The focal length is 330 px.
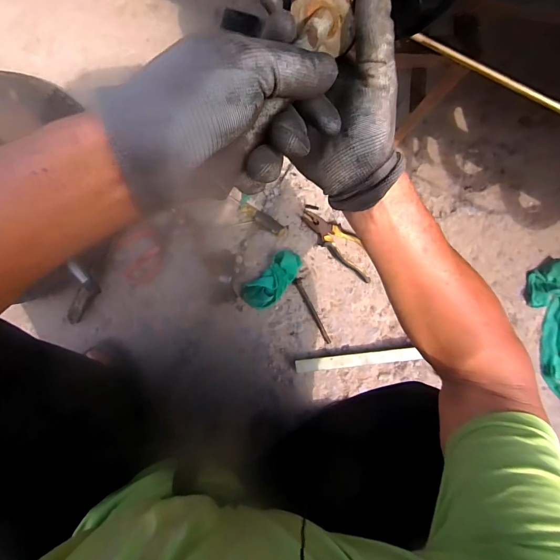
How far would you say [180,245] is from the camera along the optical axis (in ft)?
2.299

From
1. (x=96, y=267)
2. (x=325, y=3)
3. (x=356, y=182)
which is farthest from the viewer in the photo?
(x=96, y=267)

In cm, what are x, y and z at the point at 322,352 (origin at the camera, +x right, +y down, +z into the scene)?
(9.4, 15.9, 71.3)

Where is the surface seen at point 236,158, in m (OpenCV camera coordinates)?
(-0.025, -0.068, 0.183)

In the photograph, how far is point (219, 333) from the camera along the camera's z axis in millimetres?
692

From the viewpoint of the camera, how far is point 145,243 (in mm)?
699

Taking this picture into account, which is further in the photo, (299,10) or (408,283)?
(408,283)

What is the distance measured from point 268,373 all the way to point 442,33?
64.6 centimetres

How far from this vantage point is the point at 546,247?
0.737m

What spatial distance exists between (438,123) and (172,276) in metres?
0.670

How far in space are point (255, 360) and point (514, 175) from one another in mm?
704

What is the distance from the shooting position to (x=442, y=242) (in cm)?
29.4

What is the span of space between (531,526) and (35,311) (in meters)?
0.837

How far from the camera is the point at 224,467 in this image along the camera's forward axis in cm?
66.5

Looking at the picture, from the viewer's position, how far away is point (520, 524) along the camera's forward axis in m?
0.207

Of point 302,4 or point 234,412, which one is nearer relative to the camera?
point 302,4

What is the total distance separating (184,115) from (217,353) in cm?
59.1

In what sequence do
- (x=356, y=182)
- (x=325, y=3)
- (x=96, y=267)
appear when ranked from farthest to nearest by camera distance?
(x=96, y=267) > (x=356, y=182) > (x=325, y=3)

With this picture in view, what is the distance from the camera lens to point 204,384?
685 millimetres

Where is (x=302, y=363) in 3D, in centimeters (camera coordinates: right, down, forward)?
(4.8, 17.9, 69.5)

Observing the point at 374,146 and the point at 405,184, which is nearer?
the point at 374,146

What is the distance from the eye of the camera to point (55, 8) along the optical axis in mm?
725

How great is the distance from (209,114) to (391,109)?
0.481 feet
